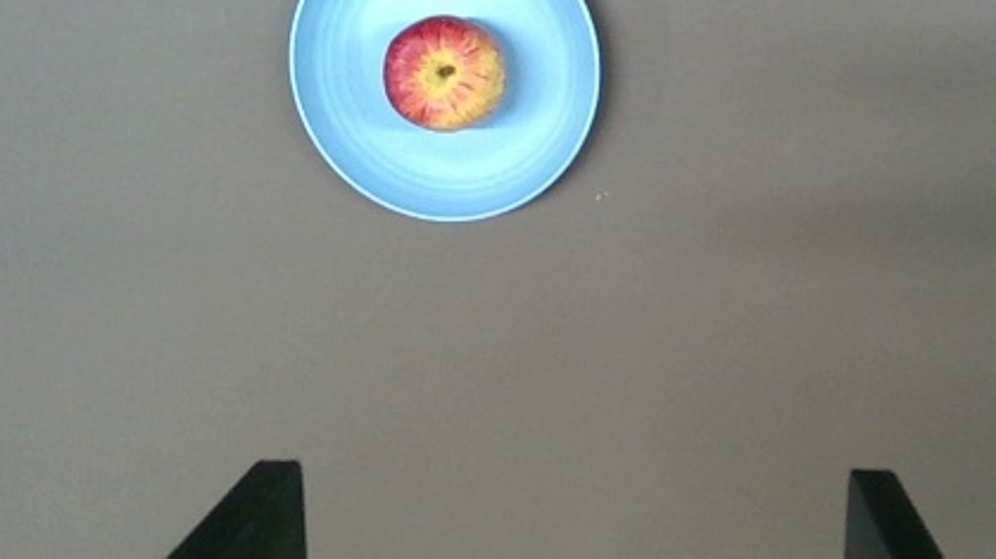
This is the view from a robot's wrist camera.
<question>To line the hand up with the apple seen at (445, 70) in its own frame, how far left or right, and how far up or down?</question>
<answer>101 mm left and 90 mm up</answer>
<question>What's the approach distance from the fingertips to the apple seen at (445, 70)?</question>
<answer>384 mm</answer>
